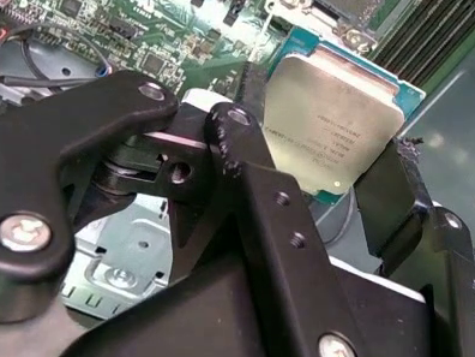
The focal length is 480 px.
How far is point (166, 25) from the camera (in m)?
0.29
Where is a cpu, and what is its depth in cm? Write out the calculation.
Position in the image: (334, 131)
Opposite edges: (266, 84), (382, 152)
Apparent size = sqrt((382 - 266)**2 + (152 - 84)**2) = 134 px
Physical size ~ 4.2 cm
Depth = focal length * physical size / apparent size = 480 * 4.2 / 134 = 15.0 cm
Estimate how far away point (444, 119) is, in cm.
29.2
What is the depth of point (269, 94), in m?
0.14
